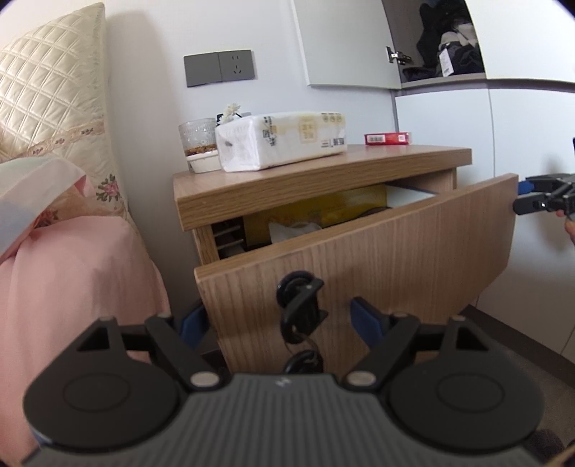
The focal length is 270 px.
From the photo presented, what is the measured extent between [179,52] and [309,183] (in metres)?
0.55

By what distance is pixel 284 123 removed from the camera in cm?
25.0

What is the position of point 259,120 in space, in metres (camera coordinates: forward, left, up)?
(0.233, 0.024, 0.112)

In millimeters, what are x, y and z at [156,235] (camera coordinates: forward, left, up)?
(588, 310, 9)

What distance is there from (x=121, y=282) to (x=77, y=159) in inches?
11.26

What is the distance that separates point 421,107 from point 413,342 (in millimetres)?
817

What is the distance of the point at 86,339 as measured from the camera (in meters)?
0.07

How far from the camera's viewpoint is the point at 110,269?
9.66 inches

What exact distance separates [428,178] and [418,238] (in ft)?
0.83

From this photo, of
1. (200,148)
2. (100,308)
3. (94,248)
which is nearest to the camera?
(100,308)

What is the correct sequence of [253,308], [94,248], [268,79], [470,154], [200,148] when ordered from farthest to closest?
1. [268,79]
2. [200,148]
3. [470,154]
4. [94,248]
5. [253,308]

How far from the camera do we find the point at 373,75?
674 mm

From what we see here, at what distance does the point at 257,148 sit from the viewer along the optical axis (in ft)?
0.79

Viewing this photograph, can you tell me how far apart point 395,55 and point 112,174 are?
0.88 m

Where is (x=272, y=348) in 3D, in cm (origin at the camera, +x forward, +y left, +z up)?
(14.2, 0.8, -6.1)

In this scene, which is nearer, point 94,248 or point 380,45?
point 94,248

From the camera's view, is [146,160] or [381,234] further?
[146,160]

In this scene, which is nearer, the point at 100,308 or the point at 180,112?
the point at 100,308

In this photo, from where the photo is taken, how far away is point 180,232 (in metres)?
0.61

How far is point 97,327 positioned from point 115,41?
0.69 meters

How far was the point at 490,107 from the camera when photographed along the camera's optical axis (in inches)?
17.87

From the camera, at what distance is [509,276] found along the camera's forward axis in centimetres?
51.5

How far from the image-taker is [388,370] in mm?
62
